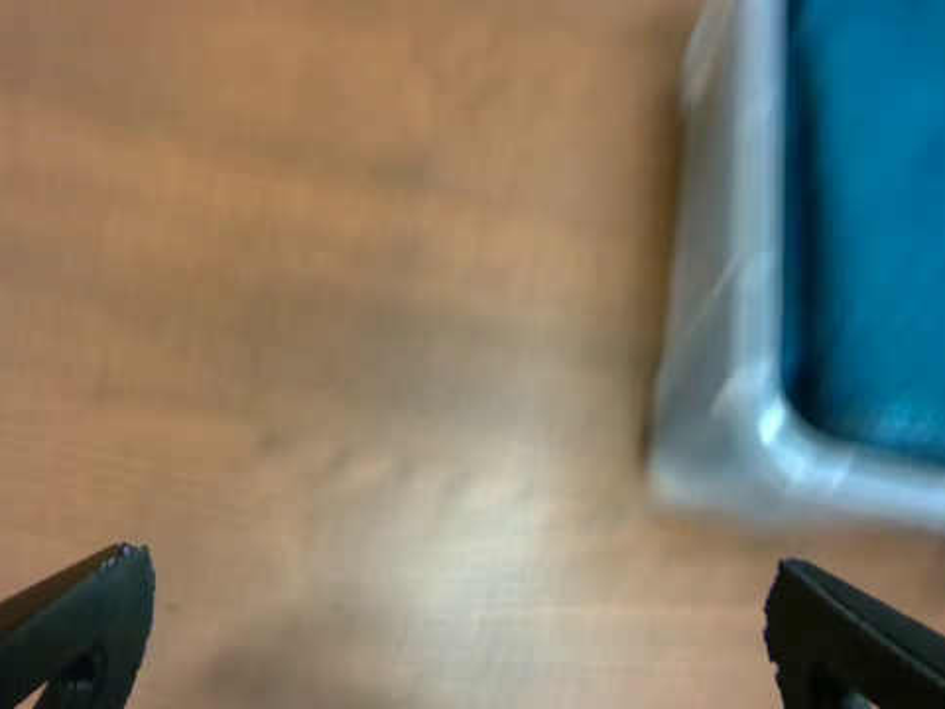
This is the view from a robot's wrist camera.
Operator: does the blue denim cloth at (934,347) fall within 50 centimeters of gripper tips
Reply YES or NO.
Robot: YES.
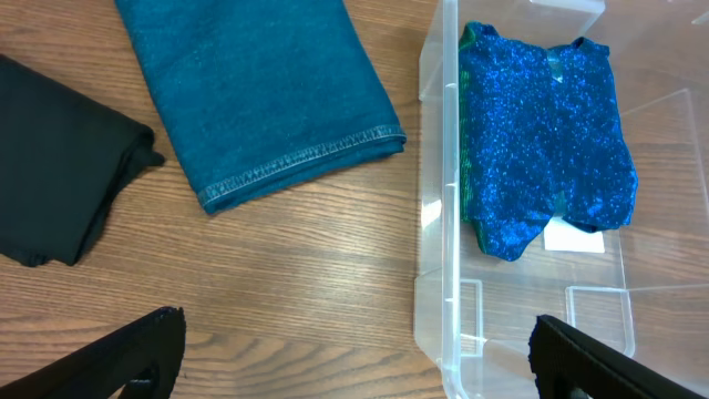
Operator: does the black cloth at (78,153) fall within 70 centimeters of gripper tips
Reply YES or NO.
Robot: YES.
